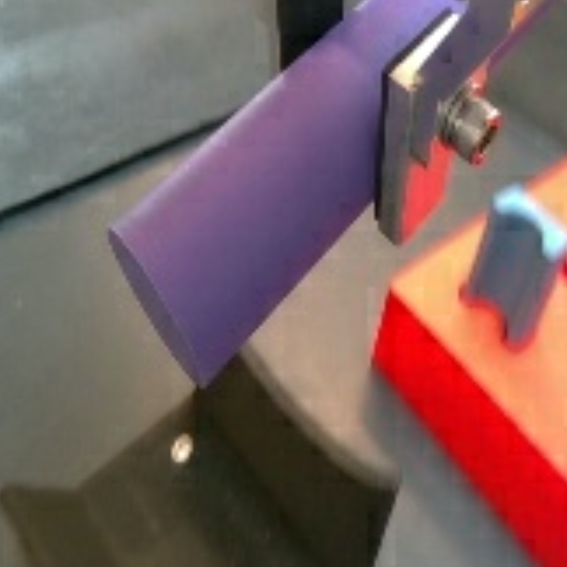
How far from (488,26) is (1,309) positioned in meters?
0.31

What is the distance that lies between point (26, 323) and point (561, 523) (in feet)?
0.98

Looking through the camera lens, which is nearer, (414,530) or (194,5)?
(414,530)

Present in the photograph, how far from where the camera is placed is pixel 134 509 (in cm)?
26.4

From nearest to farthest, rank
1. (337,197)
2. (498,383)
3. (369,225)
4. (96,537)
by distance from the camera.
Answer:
(337,197)
(96,537)
(498,383)
(369,225)

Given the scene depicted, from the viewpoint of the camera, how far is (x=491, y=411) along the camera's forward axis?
10.66 inches

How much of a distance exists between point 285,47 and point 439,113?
45 millimetres

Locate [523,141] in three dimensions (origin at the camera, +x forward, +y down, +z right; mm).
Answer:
(525, -107, 240)

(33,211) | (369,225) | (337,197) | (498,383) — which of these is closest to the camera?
(337,197)

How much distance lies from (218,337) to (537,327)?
242mm

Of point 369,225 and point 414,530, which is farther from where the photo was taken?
point 369,225

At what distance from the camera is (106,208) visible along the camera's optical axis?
39.6 cm

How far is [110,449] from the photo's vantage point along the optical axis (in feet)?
0.95

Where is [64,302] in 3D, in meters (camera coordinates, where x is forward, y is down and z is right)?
(0.341, 0.009, -0.131)

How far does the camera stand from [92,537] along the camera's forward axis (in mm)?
251

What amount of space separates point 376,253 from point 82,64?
0.789 ft

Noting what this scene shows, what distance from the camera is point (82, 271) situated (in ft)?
1.18

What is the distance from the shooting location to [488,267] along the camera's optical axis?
0.960ft

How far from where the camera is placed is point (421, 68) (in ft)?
0.38

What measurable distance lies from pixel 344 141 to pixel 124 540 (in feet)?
0.62

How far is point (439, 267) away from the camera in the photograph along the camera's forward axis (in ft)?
1.05

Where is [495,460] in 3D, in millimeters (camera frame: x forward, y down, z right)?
(278, 69, 110)

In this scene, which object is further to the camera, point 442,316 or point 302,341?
point 302,341
